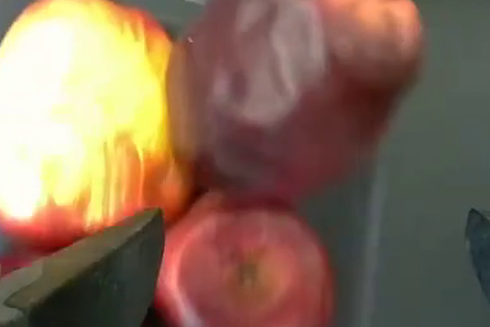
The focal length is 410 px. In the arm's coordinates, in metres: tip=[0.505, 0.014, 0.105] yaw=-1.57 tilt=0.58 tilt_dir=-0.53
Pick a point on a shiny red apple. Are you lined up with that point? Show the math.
Shiny red apple: pixel (244, 294)
Going straight down, the gripper lands at: (288, 223)
Error right in the picture ≈ -0.014 m
Error up in the picture ≈ -0.021 m
Picture right, in the arm's axes = (cos(yaw), sin(yaw)) = (cos(-1.57), sin(-1.57)) = (0.001, -1.000)
Picture up, in the arm's axes = (-sin(yaw), cos(yaw)) = (1.000, 0.001)
Move = error right × picture right + error up × picture up = -0.014 × (0.001, -1.000) + (-0.021) × (1.000, 0.001) = (-0.021, 0.014) m
Target = tip + move = (0.505, 0.014) + (-0.021, 0.014) = (0.484, 0.028) m
Distance to move = √((-0.021)² + 0.014²) = 0.025 m
Lined up (within 0.02 m)? 0.025 ≥ 0.02, so no
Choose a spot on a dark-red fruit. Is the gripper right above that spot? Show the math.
Dark-red fruit: pixel (295, 59)
Going straight down, the gripper lands at: (288, 223)
Error right in the picture ≈ -0.015 m
Error up in the picture ≈ 0.035 m
Picture right, in the arm's axes = (cos(yaw), sin(yaw)) = (cos(-1.57), sin(-1.57)) = (0.001, -1.000)
Picture up, in the arm's axes = (-sin(yaw), cos(yaw)) = (1.000, 0.001)
Move = error right × picture right + error up × picture up = -0.015 × (0.001, -1.000) + 0.035 × (1.000, 0.001) = (0.035, 0.015) m
Target = tip + move = (0.505, 0.014) + (0.035, 0.015) = (0.540, 0.029) m
Distance to move = √(0.035² + 0.015²) = 0.038 m
Lined up (within 0.02 m)? 0.038 ≥ 0.02, so no
